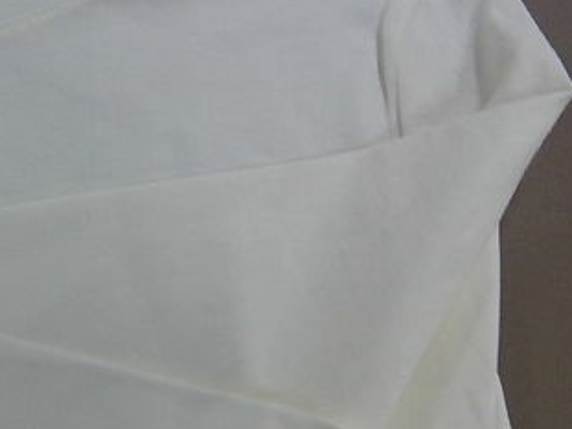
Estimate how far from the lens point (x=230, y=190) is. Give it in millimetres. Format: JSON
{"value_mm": 286}
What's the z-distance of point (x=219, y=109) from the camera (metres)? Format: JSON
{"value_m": 0.30}
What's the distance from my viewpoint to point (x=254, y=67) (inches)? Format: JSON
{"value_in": 12}
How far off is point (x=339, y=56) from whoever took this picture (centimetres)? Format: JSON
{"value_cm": 31}
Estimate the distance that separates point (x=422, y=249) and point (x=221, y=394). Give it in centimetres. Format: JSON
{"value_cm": 8}
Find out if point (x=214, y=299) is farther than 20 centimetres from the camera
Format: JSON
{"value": true}
